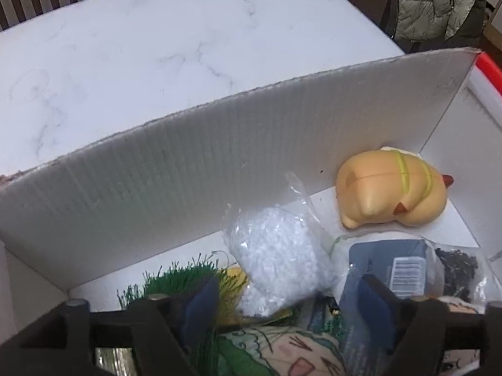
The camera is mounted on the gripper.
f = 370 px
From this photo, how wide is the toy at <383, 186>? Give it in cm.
4.3 centimetres
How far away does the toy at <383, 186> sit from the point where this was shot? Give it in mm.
207 millimetres
